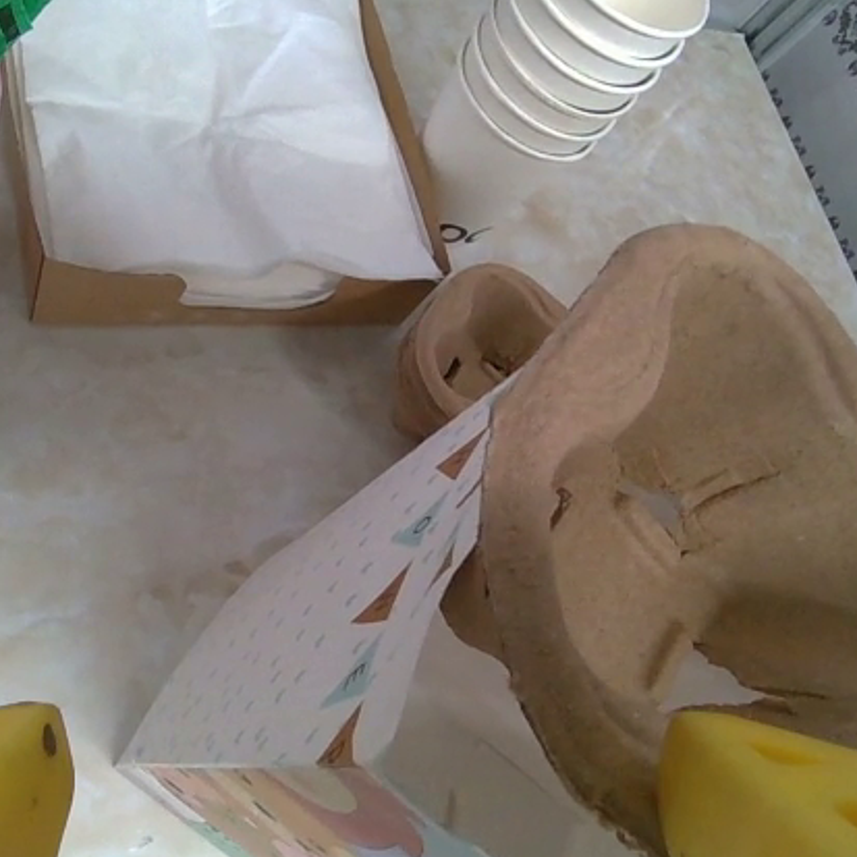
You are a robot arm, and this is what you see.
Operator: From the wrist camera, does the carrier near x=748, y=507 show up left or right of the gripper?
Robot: That's right.
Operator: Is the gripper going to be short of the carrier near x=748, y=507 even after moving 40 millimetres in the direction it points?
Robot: yes
